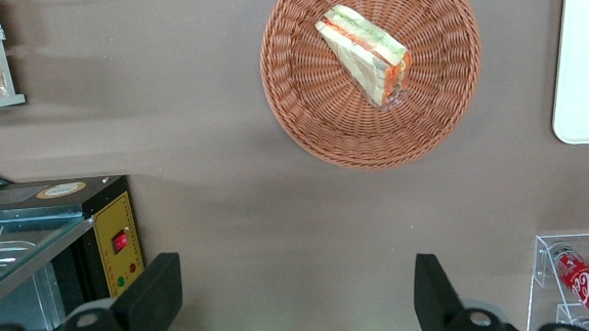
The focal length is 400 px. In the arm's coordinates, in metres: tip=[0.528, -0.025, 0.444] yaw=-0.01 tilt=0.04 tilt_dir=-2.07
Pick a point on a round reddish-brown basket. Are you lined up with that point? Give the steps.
Round reddish-brown basket: at (308, 116)
Spot straight below the gripper: (325, 109)
Error right in the image ≈ -0.025 m
Error up in the image ≈ -0.008 m
Image right, in the arm's axes = (cos(yaw), sin(yaw)) = (cos(-0.01), sin(-0.01)) = (1.000, -0.010)
Image up, in the arm's axes = (-sin(yaw), cos(yaw)) = (0.010, 1.000)
Move = error right * image right + error up * image up = -0.025 * (1.000, -0.010) + (-0.008) * (0.010, 1.000) = (-0.025, -0.008) m
New position = tip + move = (0.528, -0.025) + (-0.025, -0.008) = (0.503, -0.033) m
Length of the move = sqrt((-0.025)^2 + (-0.008)^2) = 0.026 m
Lined up (within 0.02 m)? 0.026 >= 0.02, so no
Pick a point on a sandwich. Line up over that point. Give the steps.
Sandwich: at (363, 52)
Spot straight below the gripper: (325, 109)
Error right in the image ≈ 0.047 m
Error up in the image ≈ 0.080 m
Image right, in the arm's axes = (cos(yaw), sin(yaw)) = (cos(-0.01), sin(-0.01)) = (1.000, -0.010)
Image up, in the arm's axes = (-sin(yaw), cos(yaw)) = (0.010, 1.000)
Move = error right * image right + error up * image up = 0.047 * (1.000, -0.010) + 0.080 * (0.010, 1.000) = (0.048, 0.080) m
New position = tip + move = (0.528, -0.025) + (0.048, 0.080) = (0.576, 0.055) m
Length of the move = sqrt(0.048^2 + 0.080^2) = 0.093 m
Lined up before the move (within 0.02 m)? 0.093 >= 0.02, so no
